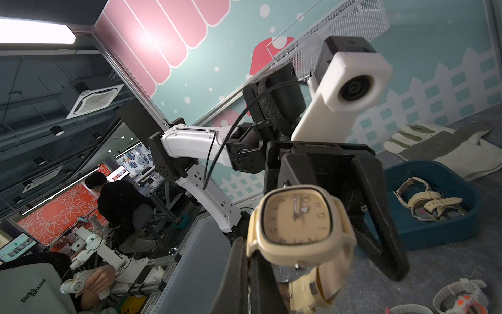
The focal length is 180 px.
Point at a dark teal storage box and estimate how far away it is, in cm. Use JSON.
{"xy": [421, 234], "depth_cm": 30.8}
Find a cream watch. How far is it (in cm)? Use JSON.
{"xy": [300, 232], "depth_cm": 6.7}
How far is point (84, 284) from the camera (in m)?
0.740
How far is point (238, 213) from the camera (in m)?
0.493
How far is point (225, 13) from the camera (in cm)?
56.3
